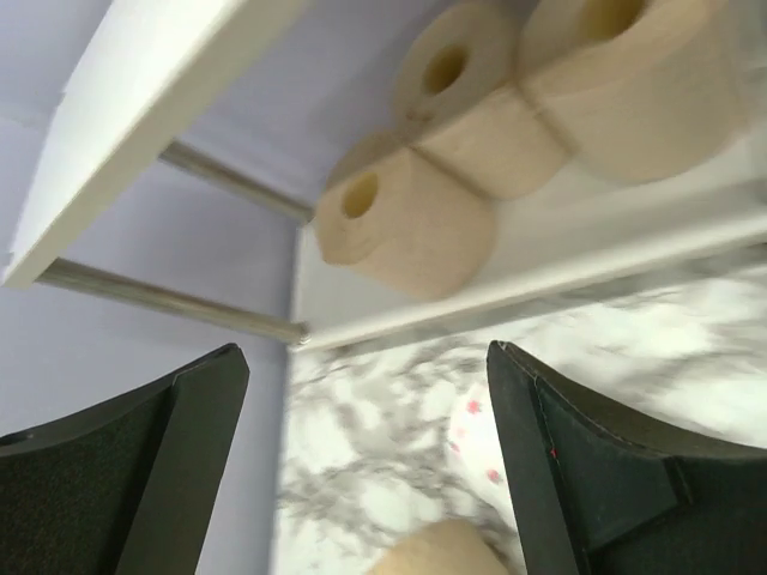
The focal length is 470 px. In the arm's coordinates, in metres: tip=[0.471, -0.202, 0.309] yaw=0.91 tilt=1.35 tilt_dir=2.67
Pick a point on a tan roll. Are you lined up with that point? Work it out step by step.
Tan roll: at (629, 77)
Where the gripper would land if it went straight down: (624, 429)
Gap right in the image ≈ 0.081 m
Gap up in the image ≈ 0.148 m
Image right, in the arm's axes = (cos(yaw), sin(yaw)) = (cos(0.91), sin(0.91)) = (0.614, 0.790)
Image up, in the arm's axes = (-sin(yaw), cos(yaw)) = (-0.790, 0.614)
Move = gap right × image right + gap up × image up = 0.081 × (0.614, 0.790) + 0.148 × (-0.790, 0.614) = (-0.067, 0.155) m
Target = tip + move = (0.471, -0.202) + (-0.067, 0.155) = (0.404, -0.047) m
Length of the move = √((-0.067)² + 0.155²) = 0.169 m
Lined up (within 0.02 m)? 0.169 ≥ 0.02, so no
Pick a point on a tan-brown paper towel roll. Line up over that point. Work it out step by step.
Tan-brown paper towel roll: at (396, 221)
Where the gripper would land if it went straight down: (624, 429)
Gap right in the image ≈ -0.083 m
Gap up in the image ≈ 0.139 m
Image right, in the arm's axes = (cos(yaw), sin(yaw)) = (cos(0.91), sin(0.91)) = (0.614, 0.790)
Image up, in the arm's axes = (-sin(yaw), cos(yaw)) = (-0.790, 0.614)
Move = gap right × image right + gap up × image up = -0.083 × (0.614, 0.790) + 0.139 × (-0.790, 0.614) = (-0.161, 0.020) m
Target = tip + move = (0.471, -0.202) + (-0.161, 0.020) = (0.310, -0.182) m
Length of the move = √((-0.161)² + 0.020²) = 0.162 m
Lined up before moving (within 0.02 m)? 0.162 ≥ 0.02, so no
